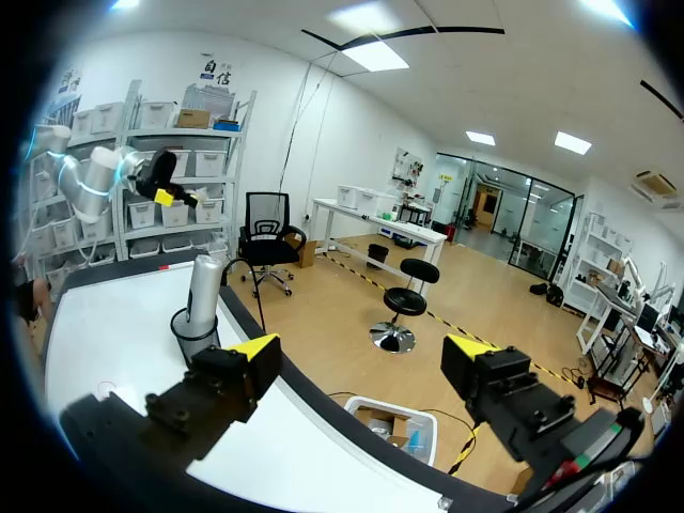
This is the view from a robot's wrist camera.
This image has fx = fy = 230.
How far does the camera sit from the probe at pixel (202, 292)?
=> 0.28 m
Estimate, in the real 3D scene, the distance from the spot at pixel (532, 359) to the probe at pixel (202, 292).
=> 2.46 m
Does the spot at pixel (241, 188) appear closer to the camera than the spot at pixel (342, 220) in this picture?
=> yes
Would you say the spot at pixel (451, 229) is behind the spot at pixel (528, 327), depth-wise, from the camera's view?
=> yes
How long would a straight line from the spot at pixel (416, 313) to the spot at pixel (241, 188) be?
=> 2.17 m
